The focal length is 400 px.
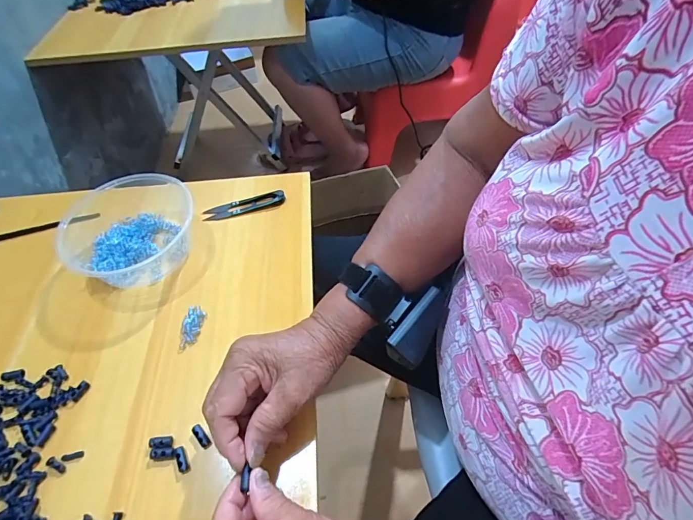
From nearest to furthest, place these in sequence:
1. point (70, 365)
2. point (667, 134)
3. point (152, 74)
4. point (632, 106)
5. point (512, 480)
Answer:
1. point (667, 134)
2. point (632, 106)
3. point (512, 480)
4. point (70, 365)
5. point (152, 74)

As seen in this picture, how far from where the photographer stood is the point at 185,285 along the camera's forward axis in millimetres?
422

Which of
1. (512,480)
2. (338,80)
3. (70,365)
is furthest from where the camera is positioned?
(338,80)

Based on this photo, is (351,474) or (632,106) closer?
(632,106)

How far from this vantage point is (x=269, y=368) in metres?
0.30

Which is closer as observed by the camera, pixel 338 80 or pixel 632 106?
pixel 632 106

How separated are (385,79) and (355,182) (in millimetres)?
286

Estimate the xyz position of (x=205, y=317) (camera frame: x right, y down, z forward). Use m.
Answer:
(-0.145, 0.058, 0.397)

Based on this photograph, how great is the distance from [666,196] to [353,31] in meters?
0.90

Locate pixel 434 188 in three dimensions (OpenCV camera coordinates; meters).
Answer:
(0.073, -0.061, 0.341)

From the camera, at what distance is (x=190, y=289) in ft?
1.37

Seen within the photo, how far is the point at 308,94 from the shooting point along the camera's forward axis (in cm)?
99.3

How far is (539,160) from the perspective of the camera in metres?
0.24

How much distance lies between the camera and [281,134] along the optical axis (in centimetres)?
135.9

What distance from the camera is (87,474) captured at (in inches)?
12.34

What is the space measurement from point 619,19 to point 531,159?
0.08 m

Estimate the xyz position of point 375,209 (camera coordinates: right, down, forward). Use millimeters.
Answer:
(69, -129, 1010)

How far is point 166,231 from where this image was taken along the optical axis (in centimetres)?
47.0

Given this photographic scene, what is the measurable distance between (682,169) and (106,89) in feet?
4.30

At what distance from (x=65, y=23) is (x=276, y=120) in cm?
66.0

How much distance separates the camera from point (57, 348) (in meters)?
0.38

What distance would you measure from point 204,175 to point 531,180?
123.9cm

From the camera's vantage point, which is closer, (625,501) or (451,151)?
(625,501)
